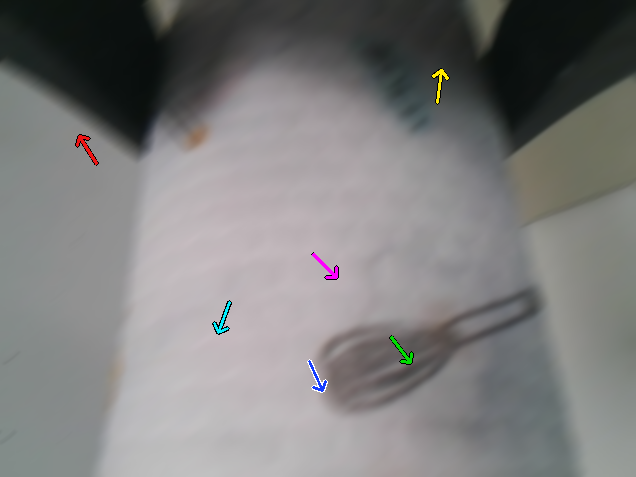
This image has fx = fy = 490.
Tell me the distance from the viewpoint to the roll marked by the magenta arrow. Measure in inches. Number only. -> 2.4
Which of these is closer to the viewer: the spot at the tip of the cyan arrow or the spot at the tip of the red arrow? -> spot at the tip of the cyan arrow
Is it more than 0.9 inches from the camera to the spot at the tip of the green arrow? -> Yep.
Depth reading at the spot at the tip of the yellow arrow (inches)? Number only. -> 3.1
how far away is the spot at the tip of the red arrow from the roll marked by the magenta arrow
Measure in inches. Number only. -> 17.9
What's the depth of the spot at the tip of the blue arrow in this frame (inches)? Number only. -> 2.2
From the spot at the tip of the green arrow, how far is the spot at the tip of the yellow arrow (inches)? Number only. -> 1.9
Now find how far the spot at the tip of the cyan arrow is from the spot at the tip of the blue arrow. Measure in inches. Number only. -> 0.6
